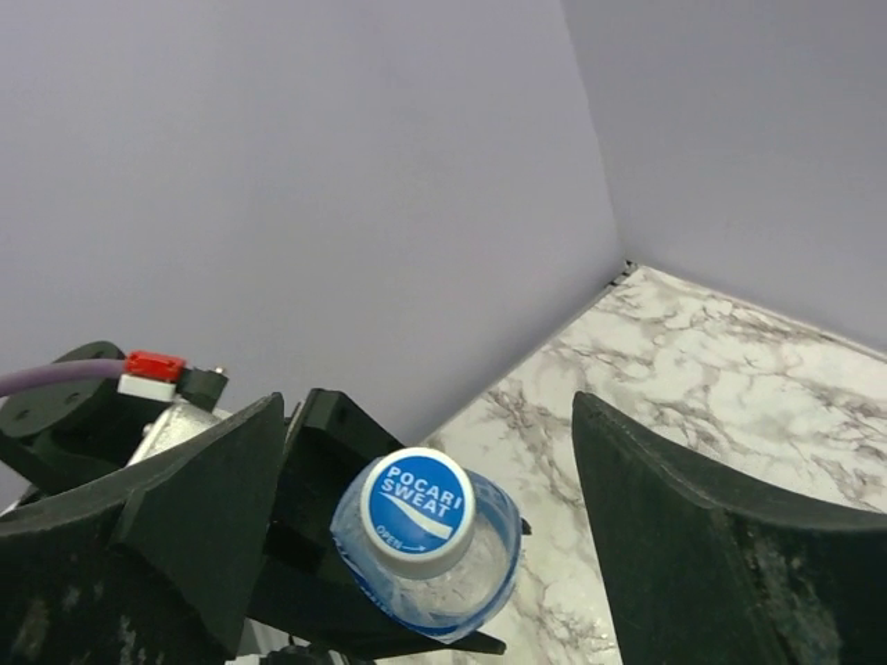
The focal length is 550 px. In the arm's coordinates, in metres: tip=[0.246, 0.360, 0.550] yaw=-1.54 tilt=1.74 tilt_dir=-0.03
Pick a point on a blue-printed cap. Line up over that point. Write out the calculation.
Blue-printed cap: at (417, 498)
Going straight down, the gripper lands at: (488, 512)
Offset right in the picture ≈ -0.006 m
Offset up in the picture ≈ -0.021 m (measured parallel to the ground, though from here the point appears above the landing spot)
Picture right, in the arm's axes = (cos(yaw), sin(yaw)) = (cos(-1.54), sin(-1.54)) = (0.031, -1.000)
Picture up, in the arm's axes = (-sin(yaw), cos(yaw)) = (1.000, 0.031)
Move = offset right · picture right + offset up · picture up = -0.006 · (0.031, -1.000) + (-0.021) · (1.000, 0.031) = (-0.021, 0.005) m
Target = tip + move = (0.246, 0.360) + (-0.021, 0.005) = (0.225, 0.365) m
Distance to move = √((-0.021)² + 0.005²) = 0.022 m
Lined up already (within 0.02 m)? 0.022 ≥ 0.02, so no
